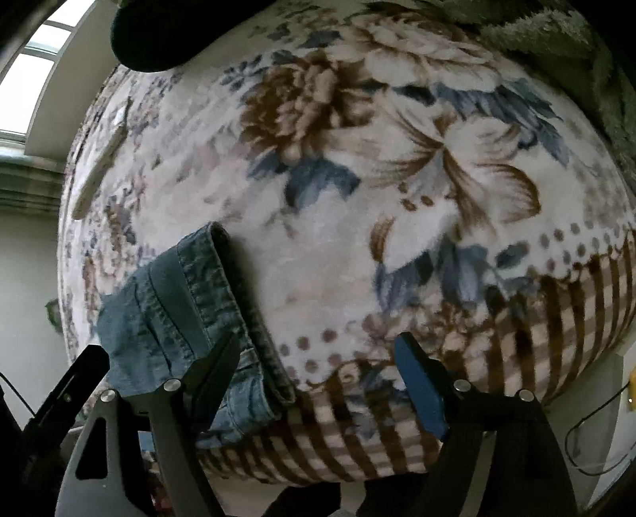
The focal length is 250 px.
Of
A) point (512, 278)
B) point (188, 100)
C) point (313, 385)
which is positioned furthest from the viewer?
point (188, 100)

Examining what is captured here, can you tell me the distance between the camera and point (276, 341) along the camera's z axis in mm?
207

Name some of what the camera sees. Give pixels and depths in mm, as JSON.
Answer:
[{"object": "blanket", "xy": [397, 179], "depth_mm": 180}]

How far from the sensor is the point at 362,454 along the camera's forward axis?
0.589ft

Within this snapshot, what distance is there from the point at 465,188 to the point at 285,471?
0.331 m

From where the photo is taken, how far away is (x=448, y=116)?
0.161 m

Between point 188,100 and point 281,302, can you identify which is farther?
point 188,100

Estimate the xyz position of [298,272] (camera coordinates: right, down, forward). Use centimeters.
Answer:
(-1.6, 0.3, 20.2)

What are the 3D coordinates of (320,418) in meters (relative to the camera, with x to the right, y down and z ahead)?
(0.002, 0.134, 0.193)

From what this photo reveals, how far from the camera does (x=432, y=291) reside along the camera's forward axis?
0.165 metres

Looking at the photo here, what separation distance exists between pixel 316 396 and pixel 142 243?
339 millimetres

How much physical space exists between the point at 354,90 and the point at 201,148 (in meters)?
0.210

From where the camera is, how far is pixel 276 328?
0.207 meters

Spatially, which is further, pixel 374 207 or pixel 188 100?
pixel 188 100

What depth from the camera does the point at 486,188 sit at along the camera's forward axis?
14.9cm

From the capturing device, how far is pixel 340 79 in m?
0.198

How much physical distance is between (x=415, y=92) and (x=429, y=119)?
3.4cm

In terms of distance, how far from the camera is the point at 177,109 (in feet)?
0.988
